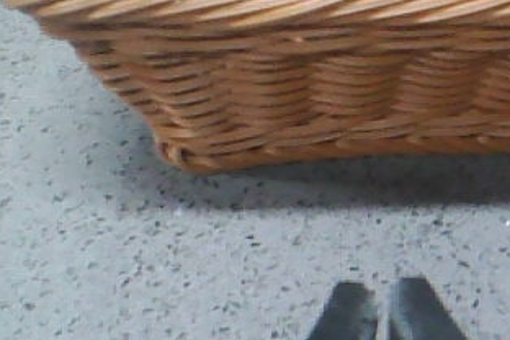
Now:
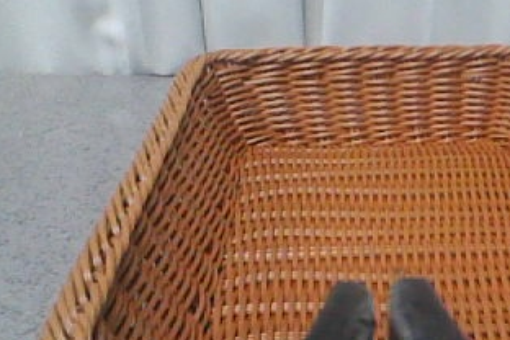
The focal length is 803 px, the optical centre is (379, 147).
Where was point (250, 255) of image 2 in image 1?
out of view
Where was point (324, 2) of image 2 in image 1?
out of view
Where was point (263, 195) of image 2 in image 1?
out of view
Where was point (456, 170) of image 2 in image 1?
out of view
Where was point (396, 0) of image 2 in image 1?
out of view
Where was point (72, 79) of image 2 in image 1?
out of view
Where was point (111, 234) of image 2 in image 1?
out of view
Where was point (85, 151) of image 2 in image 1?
out of view
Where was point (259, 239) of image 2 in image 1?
out of view
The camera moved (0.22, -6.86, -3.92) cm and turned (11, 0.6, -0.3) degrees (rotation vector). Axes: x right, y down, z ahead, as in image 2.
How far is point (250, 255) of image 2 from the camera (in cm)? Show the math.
Match in image 1: out of view, so can't triangulate
Depth ≈ 38.8 cm
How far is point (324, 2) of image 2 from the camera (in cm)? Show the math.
Match in image 1: out of view, so can't triangulate
Depth ≈ 65.7 cm
